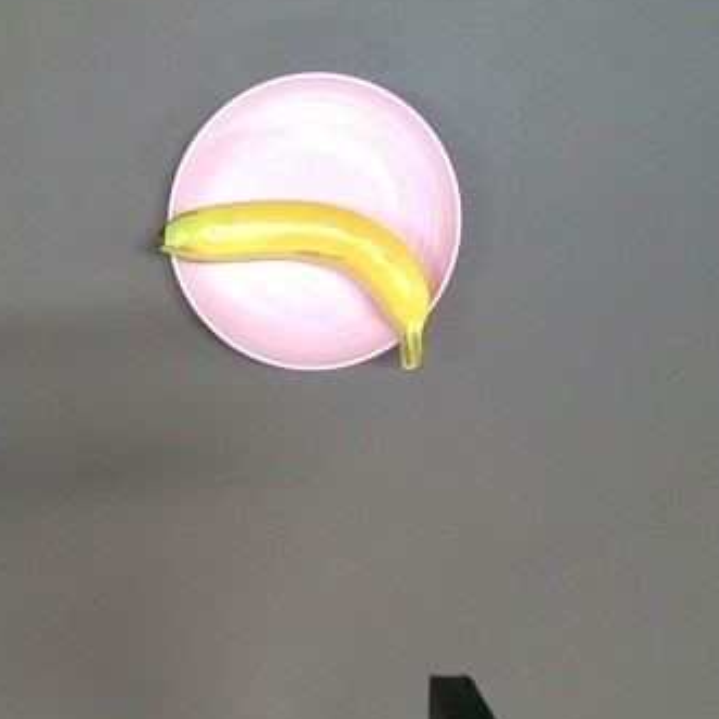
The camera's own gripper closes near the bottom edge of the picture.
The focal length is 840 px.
Along the approach direction, how far is the banana past the fingertips? Use a full sentence.
The gripper's remaining advance to be level with the banana is 0.400 metres.

From the jaws, how far left or right is the banana? Use a full sentence.
The lateral offset of the banana from the gripper fingertips is 0.029 metres right.

